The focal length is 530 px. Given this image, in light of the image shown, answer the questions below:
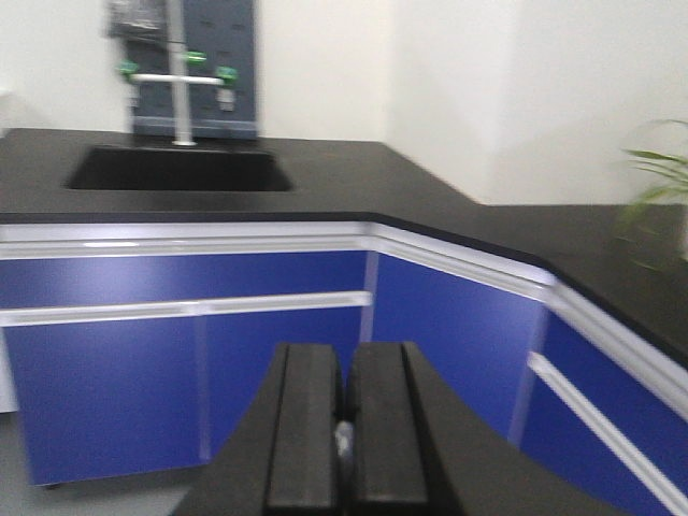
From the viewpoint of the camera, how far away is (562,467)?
98.0cm

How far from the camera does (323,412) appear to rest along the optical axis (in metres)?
0.09

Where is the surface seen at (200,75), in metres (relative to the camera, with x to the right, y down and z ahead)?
(-0.419, -0.489, 1.565)

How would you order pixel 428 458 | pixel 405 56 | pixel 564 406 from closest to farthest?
pixel 428 458 < pixel 564 406 < pixel 405 56

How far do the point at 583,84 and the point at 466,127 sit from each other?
0.888 ft

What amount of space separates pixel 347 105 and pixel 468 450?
1774 mm

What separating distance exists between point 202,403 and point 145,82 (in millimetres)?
933

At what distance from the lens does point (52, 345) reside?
1076mm

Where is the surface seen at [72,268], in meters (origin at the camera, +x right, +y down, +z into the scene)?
(-0.523, 0.051, 1.033)

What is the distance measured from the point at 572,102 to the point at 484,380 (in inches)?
25.70

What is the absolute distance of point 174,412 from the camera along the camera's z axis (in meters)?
1.20

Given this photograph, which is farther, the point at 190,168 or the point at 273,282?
the point at 190,168

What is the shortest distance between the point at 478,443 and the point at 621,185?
1424mm

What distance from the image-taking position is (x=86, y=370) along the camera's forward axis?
3.656 feet

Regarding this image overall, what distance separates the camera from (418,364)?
10.6 centimetres

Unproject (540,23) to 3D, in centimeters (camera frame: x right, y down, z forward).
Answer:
(41.7, -46.4, 112.9)

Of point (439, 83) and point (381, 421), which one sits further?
point (439, 83)

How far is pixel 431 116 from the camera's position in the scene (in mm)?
1485

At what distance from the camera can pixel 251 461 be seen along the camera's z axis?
0.258ft

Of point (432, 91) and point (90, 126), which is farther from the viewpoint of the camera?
point (90, 126)

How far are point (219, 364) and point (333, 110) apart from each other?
0.96 m

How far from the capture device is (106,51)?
1.56 metres

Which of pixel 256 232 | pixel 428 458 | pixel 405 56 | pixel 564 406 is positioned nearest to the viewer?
pixel 428 458
